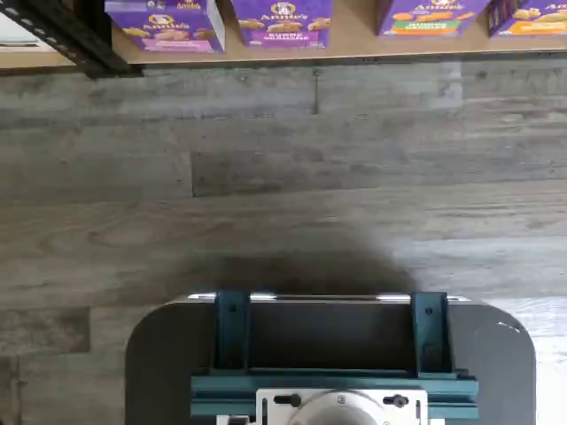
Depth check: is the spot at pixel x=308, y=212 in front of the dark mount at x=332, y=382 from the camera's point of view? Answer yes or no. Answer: no
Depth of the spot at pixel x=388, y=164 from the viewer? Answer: approx. 982 mm
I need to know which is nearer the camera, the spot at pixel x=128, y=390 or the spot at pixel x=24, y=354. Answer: the spot at pixel x=128, y=390
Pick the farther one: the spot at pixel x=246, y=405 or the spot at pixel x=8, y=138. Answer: the spot at pixel x=8, y=138
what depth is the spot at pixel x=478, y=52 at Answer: approx. 927 mm
